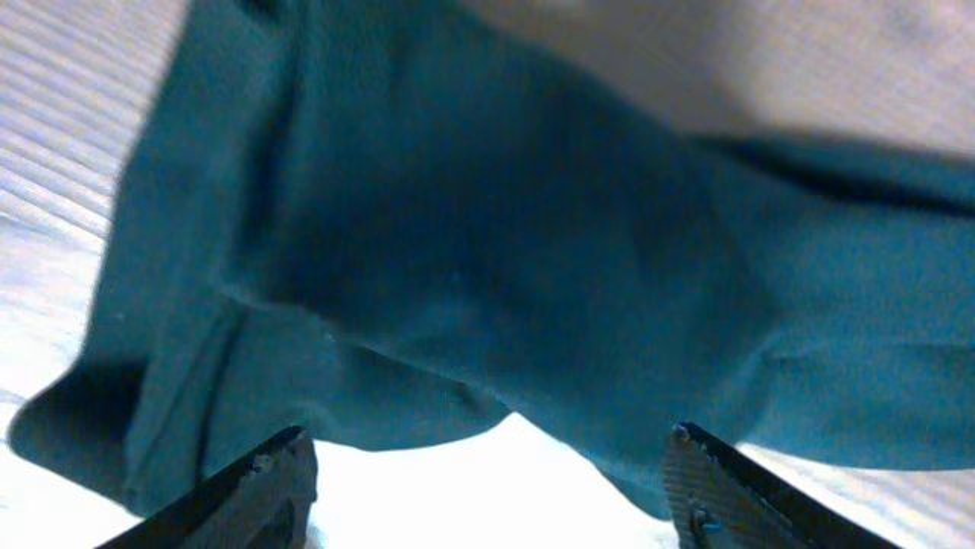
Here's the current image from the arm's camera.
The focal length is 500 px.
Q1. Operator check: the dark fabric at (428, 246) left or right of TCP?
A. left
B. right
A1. A

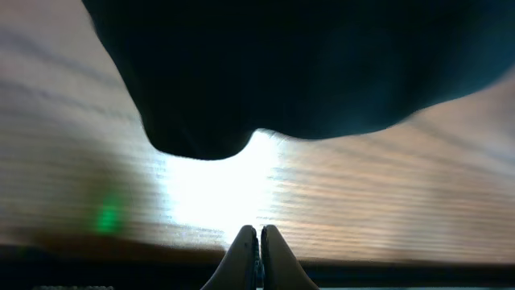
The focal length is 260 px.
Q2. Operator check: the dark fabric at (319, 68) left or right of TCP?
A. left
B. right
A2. B

